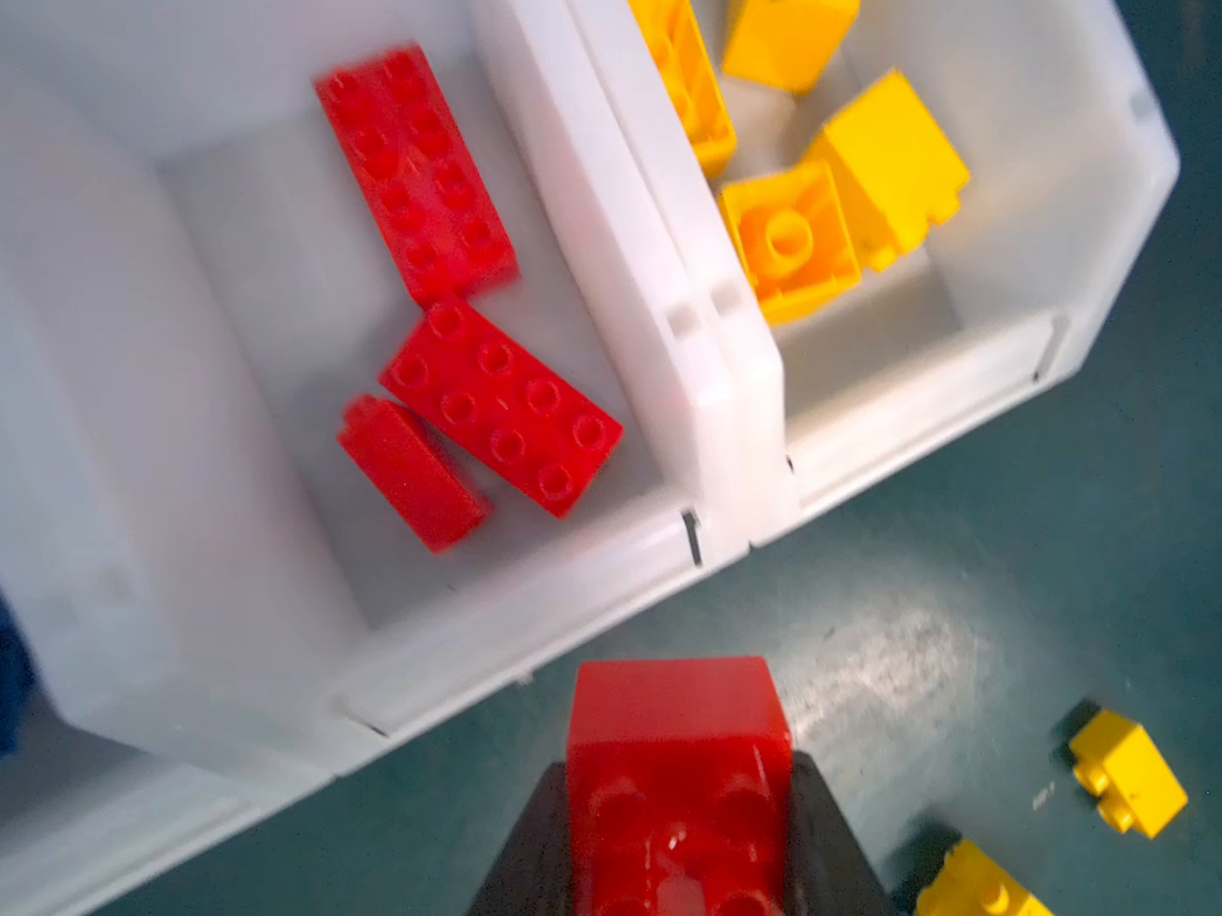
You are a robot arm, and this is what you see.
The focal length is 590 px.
Q1. From which side should air be blown at the yellow brick at column 891, row 157 to move it away from the photo's middle, right or left?
A1. left

Q2. Suppose the gripper picks items starting from the bottom of the frame and working up. Which of the yellow brick at column 891, row 157 or the yellow lego at column 1124, row 772 does it pick first?
A2. the yellow lego

Q3. From the camera's view, to catch the yellow brick at column 891, row 157 before it topples sideways into the yellow lego at column 1124, row 772, put the support on its left or right side?
A3. right

Q4. Which of the yellow brick at column 891, row 157 or the yellow lego at column 1124, row 772 sits with a smaller gap to the image's upper border?
A4. the yellow brick

